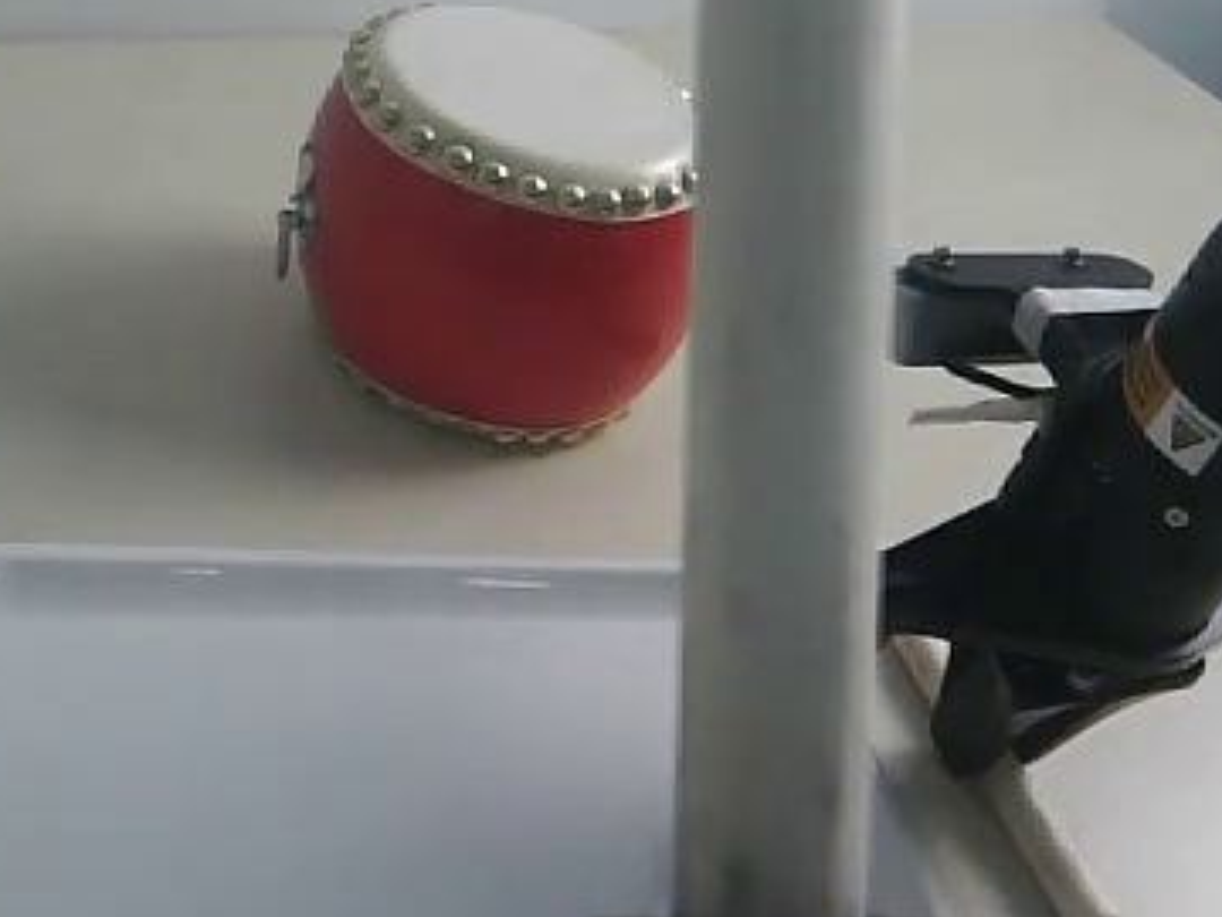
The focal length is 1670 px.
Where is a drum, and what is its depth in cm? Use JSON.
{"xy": [500, 219], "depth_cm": 51.1}
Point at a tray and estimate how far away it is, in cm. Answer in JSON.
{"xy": [263, 847], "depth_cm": 41.5}
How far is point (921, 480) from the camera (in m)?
0.62
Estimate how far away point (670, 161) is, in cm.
53.6
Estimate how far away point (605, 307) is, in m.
0.54
